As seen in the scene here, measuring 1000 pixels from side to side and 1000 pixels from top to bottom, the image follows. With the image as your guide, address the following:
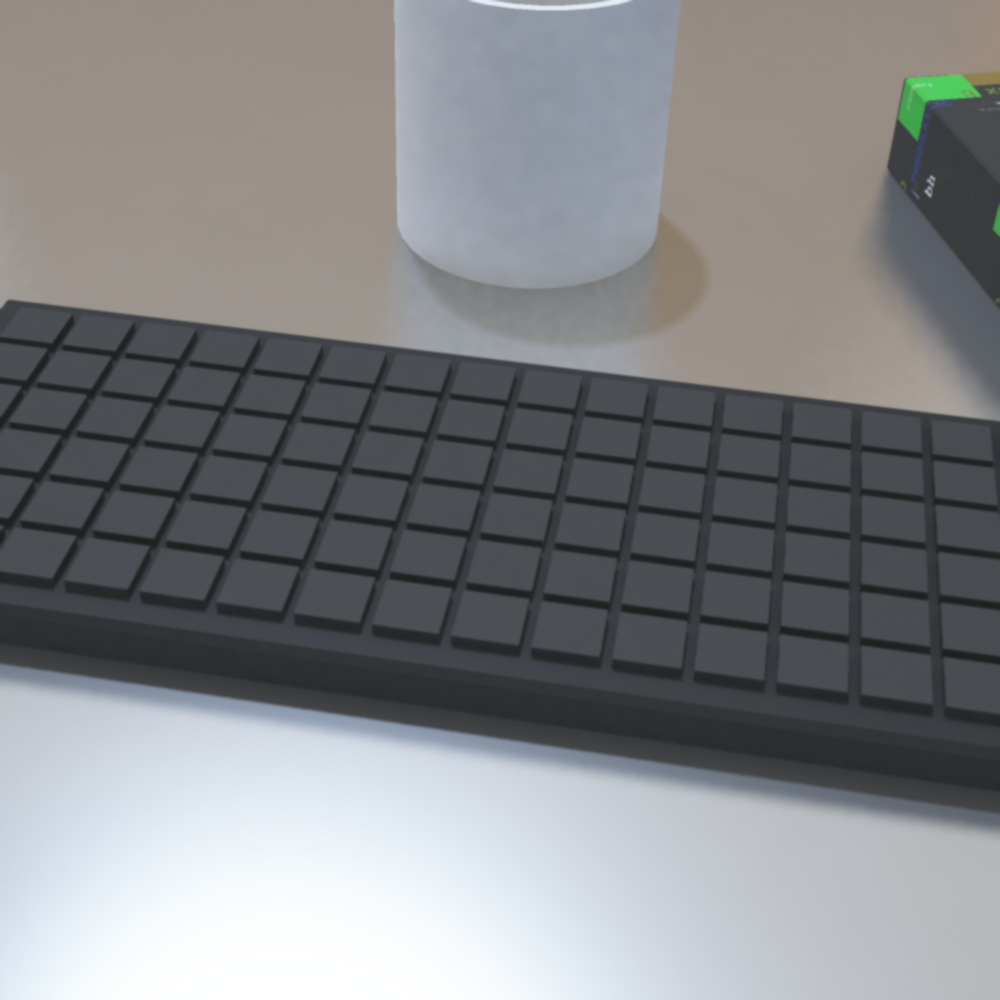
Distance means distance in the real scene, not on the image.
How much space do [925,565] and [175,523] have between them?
0.616 ft

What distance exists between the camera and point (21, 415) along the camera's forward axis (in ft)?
1.451

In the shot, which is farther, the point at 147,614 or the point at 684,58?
the point at 684,58

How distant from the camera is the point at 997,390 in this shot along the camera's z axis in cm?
49.4

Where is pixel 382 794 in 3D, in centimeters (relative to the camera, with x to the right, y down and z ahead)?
(-2.6, 6.6, 36.6)

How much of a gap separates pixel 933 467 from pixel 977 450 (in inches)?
0.61

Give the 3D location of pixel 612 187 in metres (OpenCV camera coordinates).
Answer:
(0.036, -0.099, 0.517)

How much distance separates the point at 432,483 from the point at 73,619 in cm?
9.9

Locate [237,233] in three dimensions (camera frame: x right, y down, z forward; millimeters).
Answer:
(-89, -90, 553)

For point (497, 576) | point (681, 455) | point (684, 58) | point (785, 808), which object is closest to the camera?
point (785, 808)

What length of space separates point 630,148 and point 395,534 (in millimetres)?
169

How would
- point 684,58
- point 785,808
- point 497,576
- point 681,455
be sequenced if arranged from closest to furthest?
point 785,808 → point 497,576 → point 681,455 → point 684,58

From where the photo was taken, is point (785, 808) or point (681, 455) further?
point (681, 455)

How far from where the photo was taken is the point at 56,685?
1.275ft

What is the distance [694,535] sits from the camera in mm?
412

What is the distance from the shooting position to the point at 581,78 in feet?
1.597

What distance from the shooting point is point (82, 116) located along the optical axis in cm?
61.6

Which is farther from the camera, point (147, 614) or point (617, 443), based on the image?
point (617, 443)

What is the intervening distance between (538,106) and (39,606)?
21.4 centimetres

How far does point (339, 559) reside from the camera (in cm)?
40.1

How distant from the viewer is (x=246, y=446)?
43.5 centimetres

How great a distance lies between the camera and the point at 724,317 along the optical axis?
521mm

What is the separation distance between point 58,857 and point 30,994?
1.33 inches
